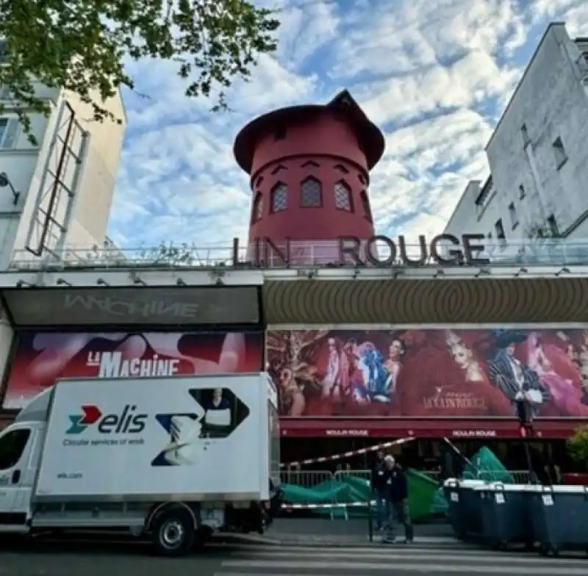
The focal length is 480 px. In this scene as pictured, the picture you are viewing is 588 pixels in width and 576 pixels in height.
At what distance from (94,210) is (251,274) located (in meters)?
9.44

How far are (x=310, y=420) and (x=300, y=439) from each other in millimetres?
962

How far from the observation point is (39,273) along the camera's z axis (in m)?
14.6

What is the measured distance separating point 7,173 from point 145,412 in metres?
13.0

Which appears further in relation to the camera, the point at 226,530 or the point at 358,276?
the point at 358,276

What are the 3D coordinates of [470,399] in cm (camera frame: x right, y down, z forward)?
(500, 316, 1358)

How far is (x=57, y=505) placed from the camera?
7.43 meters

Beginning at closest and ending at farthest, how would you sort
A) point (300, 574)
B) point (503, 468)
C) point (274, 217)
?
1. point (300, 574)
2. point (503, 468)
3. point (274, 217)

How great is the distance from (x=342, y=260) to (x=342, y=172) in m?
6.28

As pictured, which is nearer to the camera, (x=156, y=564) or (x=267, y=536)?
(x=156, y=564)

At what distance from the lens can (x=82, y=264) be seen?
15078 mm

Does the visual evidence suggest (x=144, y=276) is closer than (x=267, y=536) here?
No

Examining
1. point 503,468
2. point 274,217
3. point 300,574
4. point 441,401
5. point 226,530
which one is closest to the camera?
point 300,574

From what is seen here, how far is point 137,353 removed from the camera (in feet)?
47.9

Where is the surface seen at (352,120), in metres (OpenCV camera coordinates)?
(2.53, -7.28, 20.73)

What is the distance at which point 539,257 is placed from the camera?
1452 centimetres

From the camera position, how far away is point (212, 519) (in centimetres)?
718

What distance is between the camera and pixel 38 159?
653 inches

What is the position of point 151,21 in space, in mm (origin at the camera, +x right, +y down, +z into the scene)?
(-2475, -4637, 8320)

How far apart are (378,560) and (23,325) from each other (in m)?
13.1

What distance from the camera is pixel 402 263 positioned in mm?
14508

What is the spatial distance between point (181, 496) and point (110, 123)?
63.2 ft

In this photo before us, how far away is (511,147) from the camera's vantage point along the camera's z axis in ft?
76.7
